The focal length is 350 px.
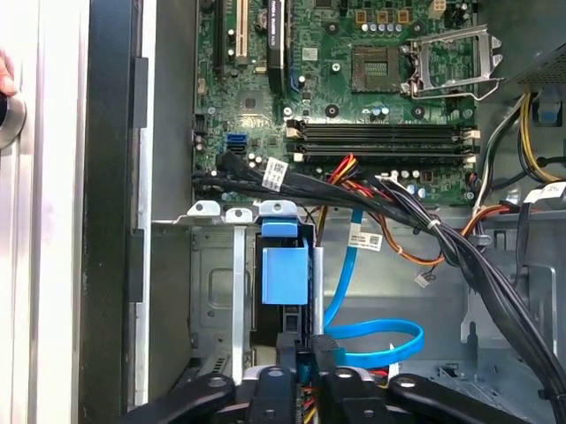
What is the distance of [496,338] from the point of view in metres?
0.255

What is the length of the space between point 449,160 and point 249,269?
0.207 m

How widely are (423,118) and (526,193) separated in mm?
111

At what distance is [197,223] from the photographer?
7.28 inches

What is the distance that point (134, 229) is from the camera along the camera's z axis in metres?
0.151

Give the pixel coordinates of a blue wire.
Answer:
(378, 359)

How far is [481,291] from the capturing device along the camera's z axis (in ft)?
0.692

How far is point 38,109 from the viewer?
0.329 metres

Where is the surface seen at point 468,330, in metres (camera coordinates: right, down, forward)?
(0.138, 0.085, 0.257)

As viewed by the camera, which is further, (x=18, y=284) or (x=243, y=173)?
(x=18, y=284)

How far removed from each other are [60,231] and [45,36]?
187 mm

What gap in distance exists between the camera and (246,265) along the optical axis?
0.171 metres

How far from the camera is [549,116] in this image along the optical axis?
0.313 m

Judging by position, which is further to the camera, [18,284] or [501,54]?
[18,284]

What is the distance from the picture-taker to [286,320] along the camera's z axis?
168 millimetres

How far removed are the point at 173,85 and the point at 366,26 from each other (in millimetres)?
181

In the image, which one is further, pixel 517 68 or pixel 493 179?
pixel 493 179

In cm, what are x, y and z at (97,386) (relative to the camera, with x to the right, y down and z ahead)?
(-7.6, 7.1, 14.4)
